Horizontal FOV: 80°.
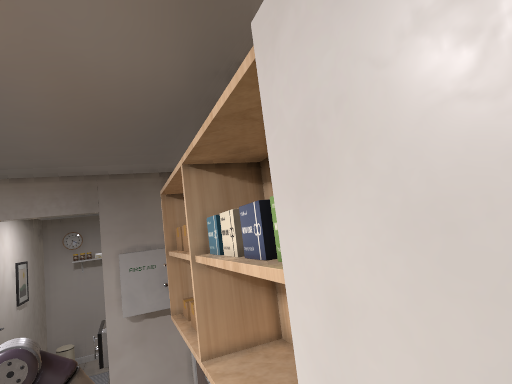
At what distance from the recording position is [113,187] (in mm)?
2471

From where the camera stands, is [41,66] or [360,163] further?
[41,66]

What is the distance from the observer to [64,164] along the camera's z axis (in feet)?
6.691

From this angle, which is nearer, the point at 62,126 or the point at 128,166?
the point at 62,126

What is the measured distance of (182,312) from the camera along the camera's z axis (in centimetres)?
137.9

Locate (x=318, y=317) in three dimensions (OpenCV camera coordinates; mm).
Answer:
(52, 104, 255)

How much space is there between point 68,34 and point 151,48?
215 millimetres

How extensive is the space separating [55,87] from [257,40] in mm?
1055

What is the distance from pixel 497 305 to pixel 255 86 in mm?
400

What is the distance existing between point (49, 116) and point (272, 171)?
1.365 m

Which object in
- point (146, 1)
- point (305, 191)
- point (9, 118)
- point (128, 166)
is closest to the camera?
point (305, 191)

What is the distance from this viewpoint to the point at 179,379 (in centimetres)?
243.7

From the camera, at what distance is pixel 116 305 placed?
234.9 centimetres

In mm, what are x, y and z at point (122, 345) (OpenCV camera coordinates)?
(-1011, 1163, 2323)

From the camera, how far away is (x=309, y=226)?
258 millimetres

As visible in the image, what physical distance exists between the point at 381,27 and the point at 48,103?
136.2 cm

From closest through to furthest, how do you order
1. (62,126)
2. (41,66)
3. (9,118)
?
(41,66) → (9,118) → (62,126)

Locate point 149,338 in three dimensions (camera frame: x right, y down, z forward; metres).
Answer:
(-0.834, 1.147, 2.401)

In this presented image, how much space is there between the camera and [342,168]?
0.215 meters

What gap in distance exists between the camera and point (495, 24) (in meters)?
0.124

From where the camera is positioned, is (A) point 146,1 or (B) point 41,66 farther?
(B) point 41,66

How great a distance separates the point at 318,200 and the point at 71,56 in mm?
996

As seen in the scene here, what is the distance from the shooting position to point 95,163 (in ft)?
6.917
